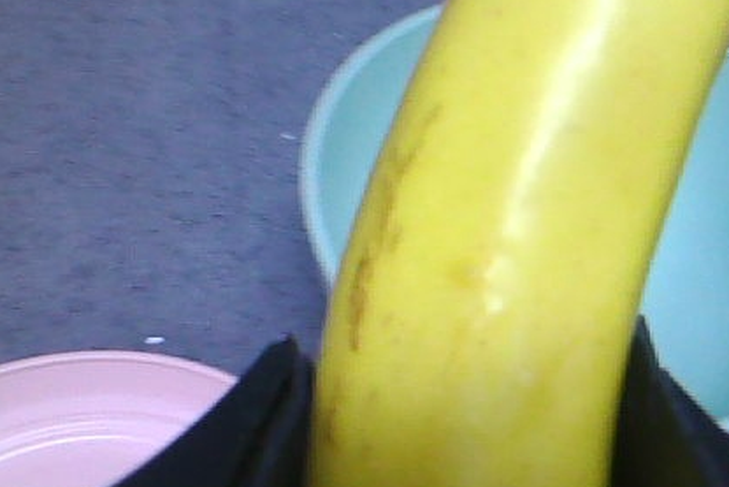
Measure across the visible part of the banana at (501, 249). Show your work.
Real span ≈ 3.7 cm
Opposite edges: (358, 214), (643, 284)
Span in pixels = √((643 − 358)² + (284 − 214)²) = 293 px
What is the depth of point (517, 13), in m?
0.105
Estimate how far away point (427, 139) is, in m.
0.104
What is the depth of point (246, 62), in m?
0.437
